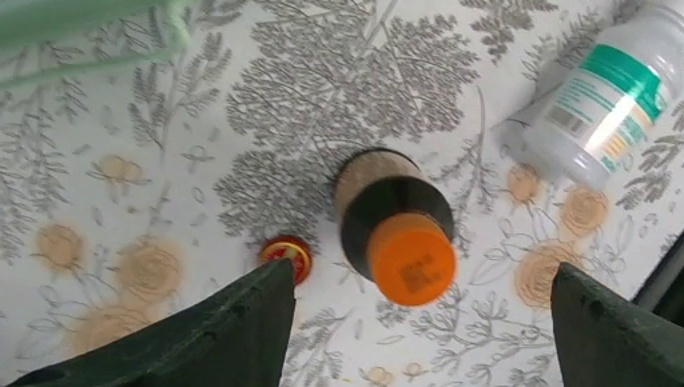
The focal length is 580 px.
point x=42, y=154 observed depth (centimetres) ... 27
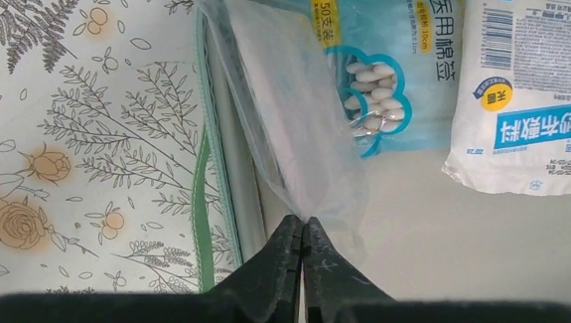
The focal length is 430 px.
point x=542, y=193 observed depth (centimetres) ... 21
